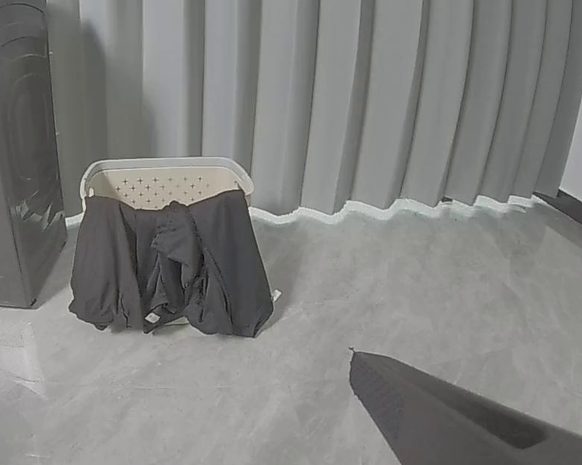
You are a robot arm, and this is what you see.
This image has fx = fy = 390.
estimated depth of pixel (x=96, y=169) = 0.874 m
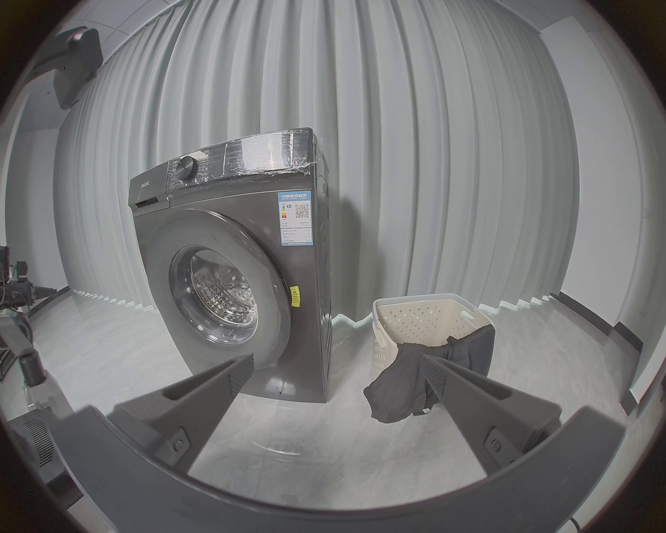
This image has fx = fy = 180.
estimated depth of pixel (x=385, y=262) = 0.987 m
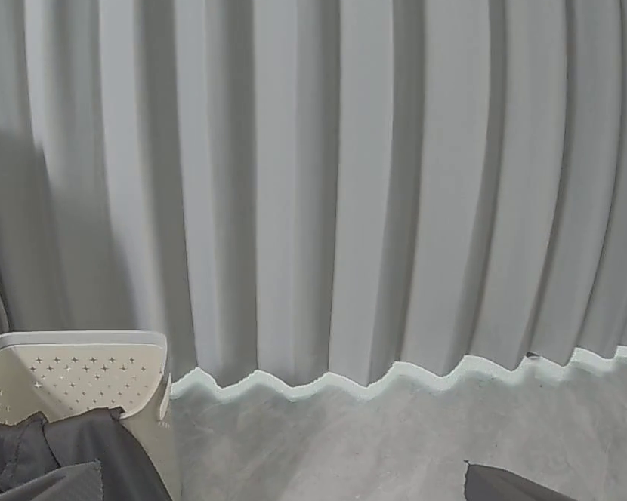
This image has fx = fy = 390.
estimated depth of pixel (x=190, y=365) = 1.091 m
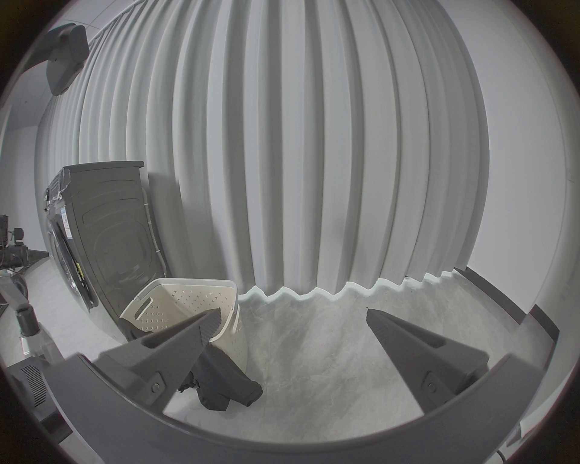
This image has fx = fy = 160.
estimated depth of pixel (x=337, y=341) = 0.620 m
